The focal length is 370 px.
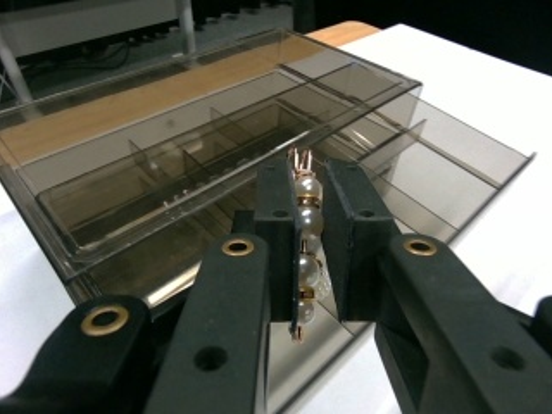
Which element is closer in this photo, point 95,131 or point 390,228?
point 390,228

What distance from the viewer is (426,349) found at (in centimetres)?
6.0

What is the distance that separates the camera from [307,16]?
1.44 m

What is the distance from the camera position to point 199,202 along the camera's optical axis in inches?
6.21

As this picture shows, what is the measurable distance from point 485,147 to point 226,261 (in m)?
0.21

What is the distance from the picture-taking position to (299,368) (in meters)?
0.21

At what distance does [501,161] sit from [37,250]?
31.0 centimetres

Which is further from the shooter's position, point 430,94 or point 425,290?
point 430,94

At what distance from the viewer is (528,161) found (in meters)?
0.20

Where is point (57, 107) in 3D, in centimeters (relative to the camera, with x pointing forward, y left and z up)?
(21.6, 12.6, 5.7)

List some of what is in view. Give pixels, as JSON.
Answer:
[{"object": "smoked organiser box", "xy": [175, 163]}, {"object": "pearl bracelet", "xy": [307, 250]}]

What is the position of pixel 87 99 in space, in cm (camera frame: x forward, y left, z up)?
(22.5, 11.4, 6.5)

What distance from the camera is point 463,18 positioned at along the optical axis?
895 millimetres

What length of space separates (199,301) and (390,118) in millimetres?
224

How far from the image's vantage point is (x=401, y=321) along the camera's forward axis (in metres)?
0.07

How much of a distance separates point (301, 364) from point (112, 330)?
17.6cm

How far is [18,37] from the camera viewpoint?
4.871 ft

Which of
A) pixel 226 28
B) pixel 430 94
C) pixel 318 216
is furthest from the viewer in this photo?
pixel 226 28
